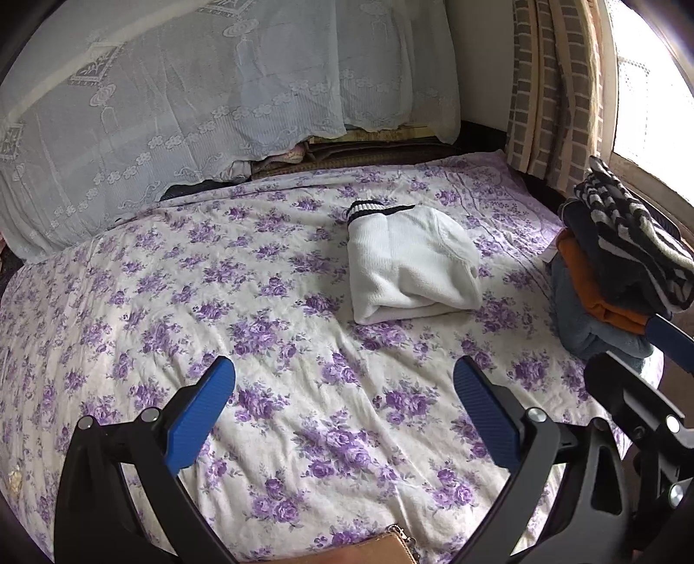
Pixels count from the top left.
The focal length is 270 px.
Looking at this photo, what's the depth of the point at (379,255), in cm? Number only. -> 32.8
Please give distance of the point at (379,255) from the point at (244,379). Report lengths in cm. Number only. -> 21.5
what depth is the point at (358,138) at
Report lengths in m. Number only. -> 0.722
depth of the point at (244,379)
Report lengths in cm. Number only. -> 26.0
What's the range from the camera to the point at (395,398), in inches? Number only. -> 9.6
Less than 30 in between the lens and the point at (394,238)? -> yes
